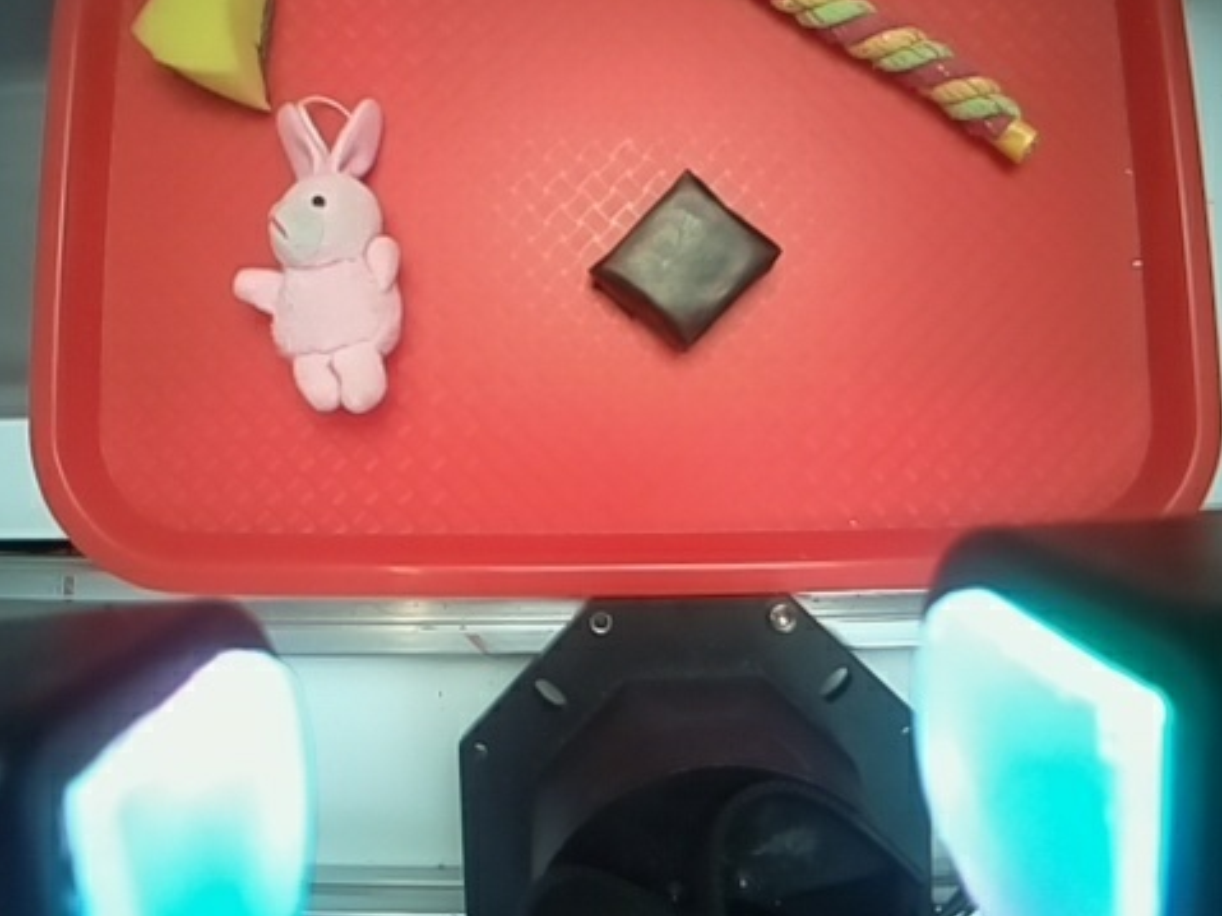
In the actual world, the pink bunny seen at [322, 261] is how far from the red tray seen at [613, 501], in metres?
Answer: ~0.125 metres
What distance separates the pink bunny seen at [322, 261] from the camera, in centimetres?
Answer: ~26.8 centimetres
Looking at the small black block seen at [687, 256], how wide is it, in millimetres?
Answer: ~47 millimetres
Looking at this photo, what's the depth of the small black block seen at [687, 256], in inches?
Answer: ~10.8 inches
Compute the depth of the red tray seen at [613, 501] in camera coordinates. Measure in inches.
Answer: ~11.4 inches
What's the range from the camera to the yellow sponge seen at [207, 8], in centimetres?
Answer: ~27.2 centimetres
